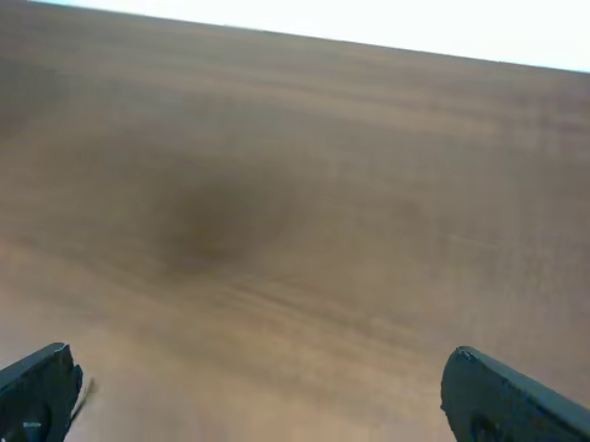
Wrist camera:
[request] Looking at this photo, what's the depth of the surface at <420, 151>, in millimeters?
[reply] Roughly 475 millimeters.
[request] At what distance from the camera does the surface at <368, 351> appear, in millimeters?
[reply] Roughly 356 millimeters.
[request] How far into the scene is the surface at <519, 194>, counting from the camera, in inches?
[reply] Roughly 17.4 inches.
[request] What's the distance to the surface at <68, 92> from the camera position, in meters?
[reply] Roughly 0.542 meters.
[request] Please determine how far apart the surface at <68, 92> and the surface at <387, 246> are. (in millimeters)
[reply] Roughly 485 millimeters.
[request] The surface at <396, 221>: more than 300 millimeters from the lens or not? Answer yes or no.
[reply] Yes.
